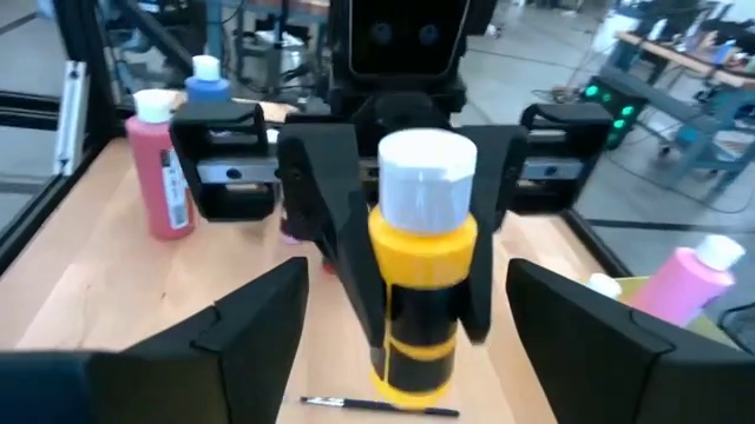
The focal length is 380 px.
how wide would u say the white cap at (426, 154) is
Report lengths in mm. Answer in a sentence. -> The width across the white cap at (426, 154) works out to 24 millimetres.
